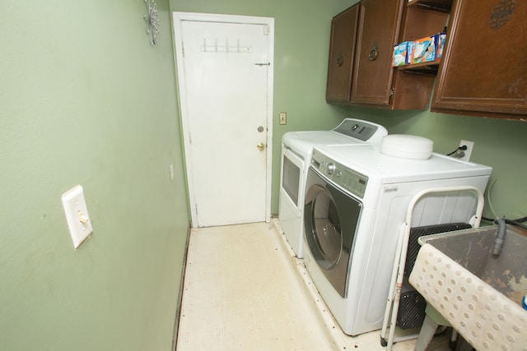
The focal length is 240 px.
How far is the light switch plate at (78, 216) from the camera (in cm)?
50.9
